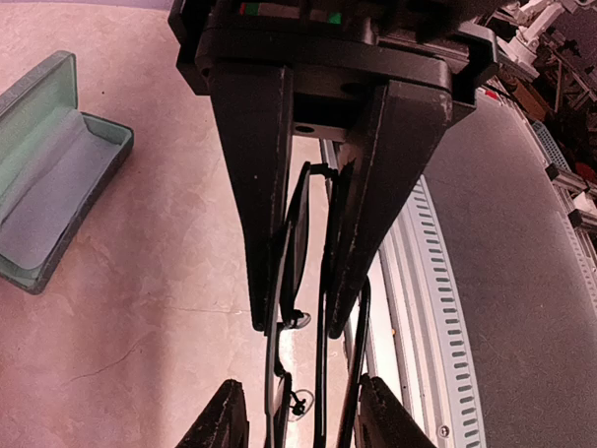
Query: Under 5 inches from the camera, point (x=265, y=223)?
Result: yep
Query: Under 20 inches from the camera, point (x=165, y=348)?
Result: yep
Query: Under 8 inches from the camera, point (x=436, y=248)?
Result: nope
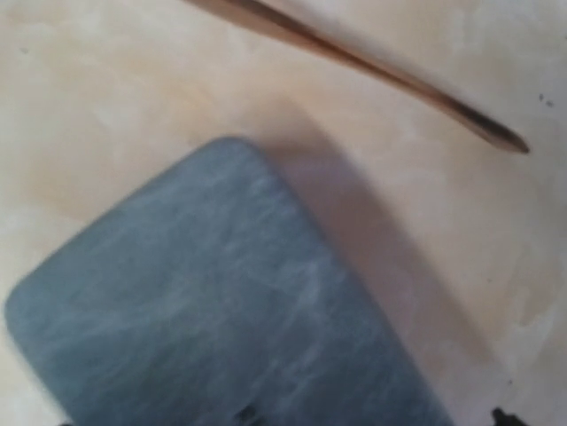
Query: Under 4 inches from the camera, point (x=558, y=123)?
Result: nope
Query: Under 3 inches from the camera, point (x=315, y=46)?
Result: nope
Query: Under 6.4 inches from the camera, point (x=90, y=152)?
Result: yep
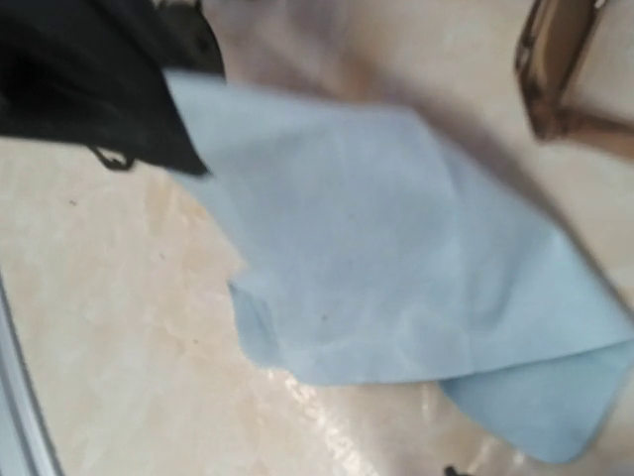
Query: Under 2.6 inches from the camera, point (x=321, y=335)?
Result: nope
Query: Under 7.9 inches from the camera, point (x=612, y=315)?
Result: yep
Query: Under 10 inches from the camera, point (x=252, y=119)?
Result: yep
